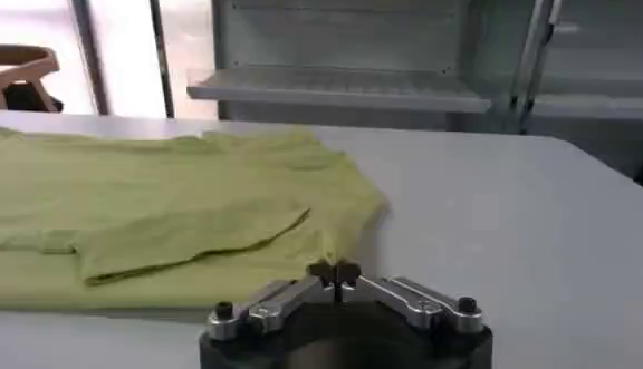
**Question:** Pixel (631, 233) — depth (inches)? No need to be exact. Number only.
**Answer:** 13

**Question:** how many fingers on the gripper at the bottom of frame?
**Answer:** Two

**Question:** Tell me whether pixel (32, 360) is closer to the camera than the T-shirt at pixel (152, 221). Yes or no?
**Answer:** yes

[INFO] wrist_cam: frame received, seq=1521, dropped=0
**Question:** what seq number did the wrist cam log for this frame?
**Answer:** 1521

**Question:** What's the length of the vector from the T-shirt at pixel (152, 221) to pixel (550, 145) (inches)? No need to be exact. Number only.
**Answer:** 21

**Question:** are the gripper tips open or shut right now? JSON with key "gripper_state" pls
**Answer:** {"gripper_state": "shut"}

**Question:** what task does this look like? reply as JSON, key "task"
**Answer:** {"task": "handling or folding a garment on a table"}

